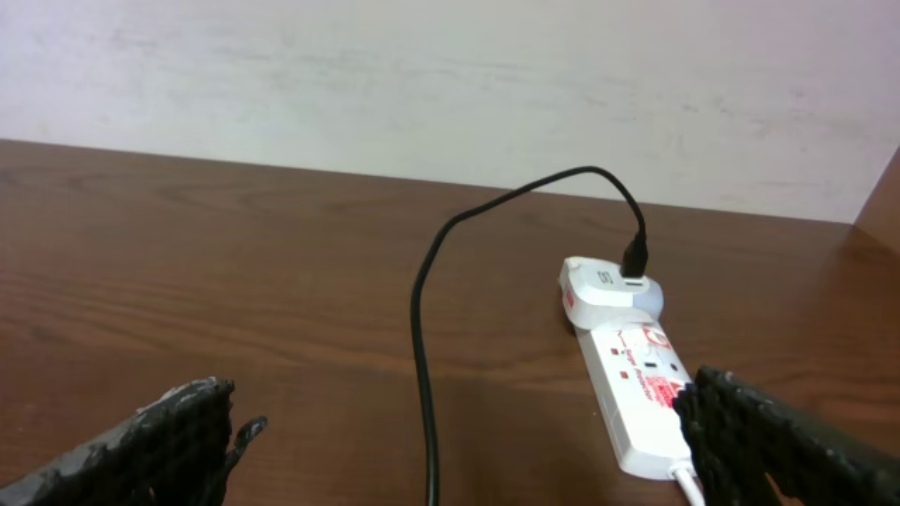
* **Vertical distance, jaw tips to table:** 166 millimeters
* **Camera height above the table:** 245 millimeters
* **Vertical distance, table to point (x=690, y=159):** 61 millimeters
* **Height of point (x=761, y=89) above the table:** 156 millimeters
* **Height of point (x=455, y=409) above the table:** 0 millimeters
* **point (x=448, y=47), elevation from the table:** 168 millimeters
